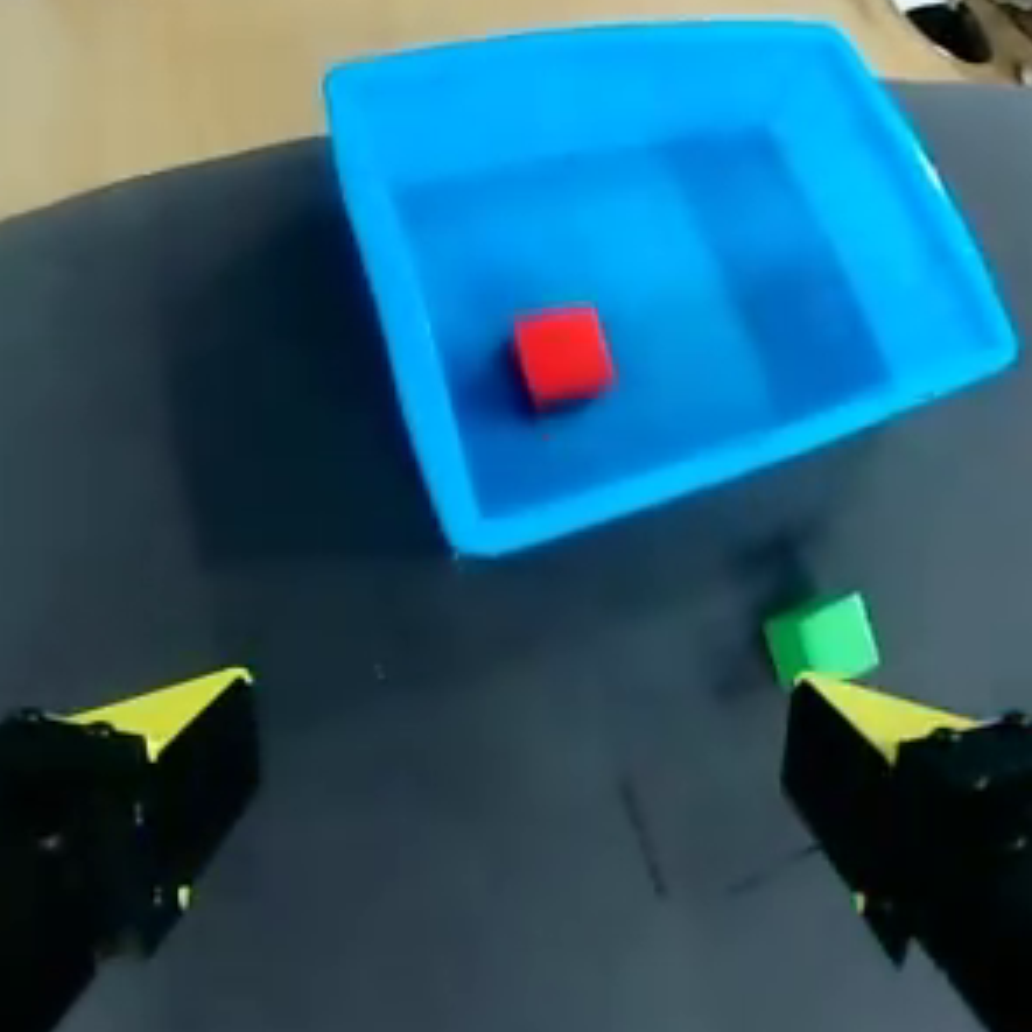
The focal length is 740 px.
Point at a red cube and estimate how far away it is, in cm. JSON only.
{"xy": [561, 344], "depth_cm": 24.9}
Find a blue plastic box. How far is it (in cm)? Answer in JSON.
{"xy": [715, 187], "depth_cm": 31.7}
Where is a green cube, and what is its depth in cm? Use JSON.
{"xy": [823, 634], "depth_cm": 23.8}
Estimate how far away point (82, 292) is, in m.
0.263
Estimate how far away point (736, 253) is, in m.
0.309
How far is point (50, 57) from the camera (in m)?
1.114
